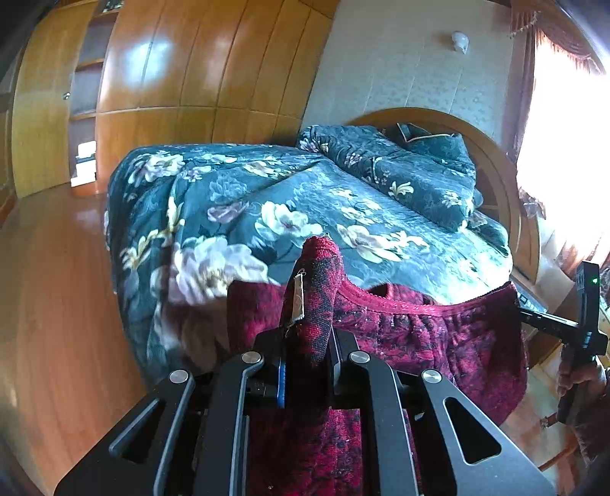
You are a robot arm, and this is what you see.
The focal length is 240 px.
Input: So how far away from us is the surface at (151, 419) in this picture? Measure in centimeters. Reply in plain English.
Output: The surface at (151, 419) has a depth from the camera of 4.6 centimeters.
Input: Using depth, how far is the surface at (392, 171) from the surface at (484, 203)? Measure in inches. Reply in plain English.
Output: The straight-line distance between the surface at (392, 171) and the surface at (484, 203) is 35.8 inches.
